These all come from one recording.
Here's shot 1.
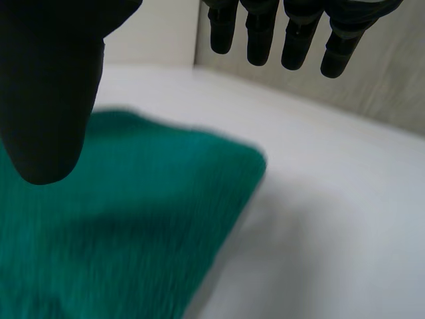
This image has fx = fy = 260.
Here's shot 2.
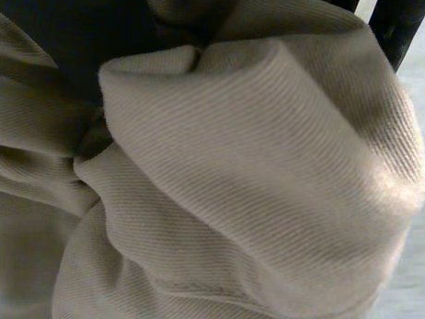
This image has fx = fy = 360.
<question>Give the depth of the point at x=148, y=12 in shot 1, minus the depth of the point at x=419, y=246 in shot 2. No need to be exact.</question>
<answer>9 inches.</answer>
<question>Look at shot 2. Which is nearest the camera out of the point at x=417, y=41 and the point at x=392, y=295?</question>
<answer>The point at x=392, y=295.</answer>
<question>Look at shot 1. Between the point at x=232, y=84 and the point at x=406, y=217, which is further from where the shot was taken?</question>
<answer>The point at x=232, y=84.</answer>
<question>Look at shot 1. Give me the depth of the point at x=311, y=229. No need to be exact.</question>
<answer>9 inches.</answer>
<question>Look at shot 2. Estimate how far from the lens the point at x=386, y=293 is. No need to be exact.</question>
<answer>20 inches.</answer>
